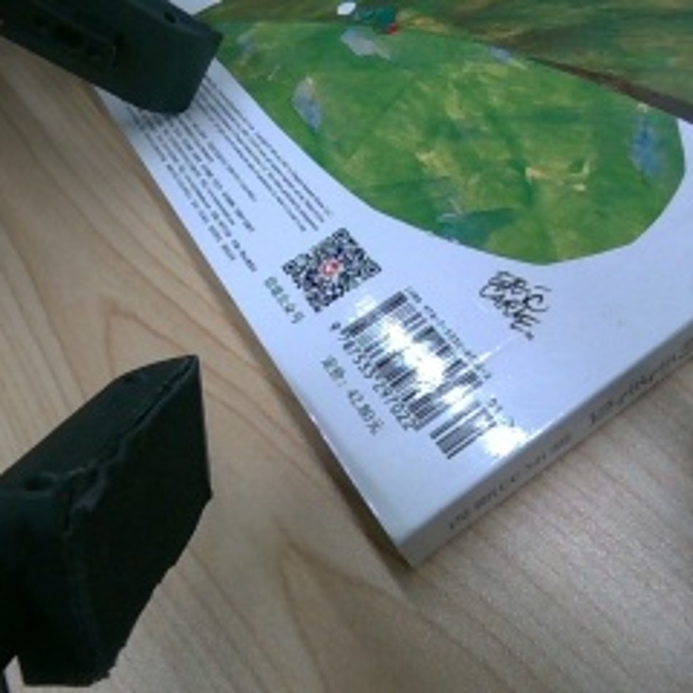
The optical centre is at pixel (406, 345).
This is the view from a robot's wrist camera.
The camera defines the axes x right, y down, z forward. What's the position of the book relative to it in centimeters?
[1.8, -3.0, 11.8]
Please state where the barcode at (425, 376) is relative to the camera as three numbers (x, y, z) in centimeters, using axes x right, y down, z forward.
[0.3, 0.5, 10.2]
